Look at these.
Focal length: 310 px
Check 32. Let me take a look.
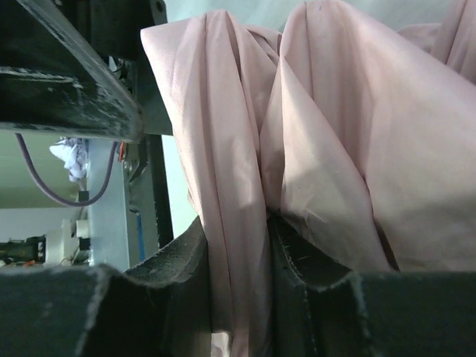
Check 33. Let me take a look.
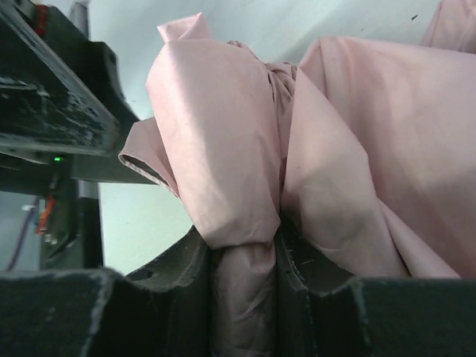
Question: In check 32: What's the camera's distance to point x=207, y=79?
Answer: It's roughly 12.5 centimeters from the lens.

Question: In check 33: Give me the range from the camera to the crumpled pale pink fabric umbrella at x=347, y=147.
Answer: Depth: 10.8 centimeters.

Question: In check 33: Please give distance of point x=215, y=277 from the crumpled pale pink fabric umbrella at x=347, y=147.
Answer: Around 6.3 centimeters, point to point.

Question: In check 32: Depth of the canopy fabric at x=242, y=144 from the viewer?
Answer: It's about 11.6 centimeters away.

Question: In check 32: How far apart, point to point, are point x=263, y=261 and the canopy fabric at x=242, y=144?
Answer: 4.4 centimeters or so.

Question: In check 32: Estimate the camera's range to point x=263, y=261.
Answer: I'd estimate 11.2 centimeters.

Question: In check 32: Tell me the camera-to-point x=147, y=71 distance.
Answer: That's 22.2 centimeters.

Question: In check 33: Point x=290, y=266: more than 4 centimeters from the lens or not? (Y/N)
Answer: Y

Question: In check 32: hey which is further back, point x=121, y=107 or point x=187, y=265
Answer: The farther one is point x=121, y=107.

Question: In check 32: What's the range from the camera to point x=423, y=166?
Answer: Around 10.1 centimeters.

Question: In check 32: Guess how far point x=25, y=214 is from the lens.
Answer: That's 220.9 centimeters.

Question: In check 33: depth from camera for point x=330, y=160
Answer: Somewhere near 10.8 centimeters.

